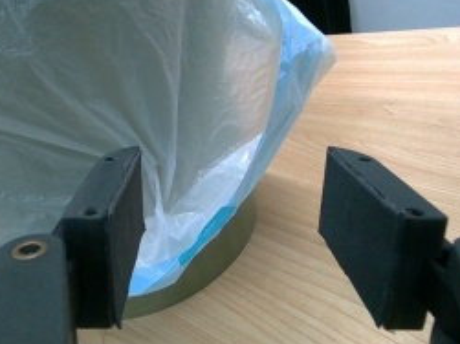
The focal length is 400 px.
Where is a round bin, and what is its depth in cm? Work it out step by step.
Position in the image: (215, 257)
Endpoints: (141, 315), (255, 218)
Size in pixels = sqrt((255 - 141)^2 + (315 - 218)^2) = 150 px
Actual size ≈ 9.6 cm
Depth = focal length * actual size / size in pixels = 400 * 9.6 / 150 = 25.6 cm
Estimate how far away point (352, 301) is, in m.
0.200
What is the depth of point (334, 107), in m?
0.387
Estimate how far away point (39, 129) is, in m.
0.177
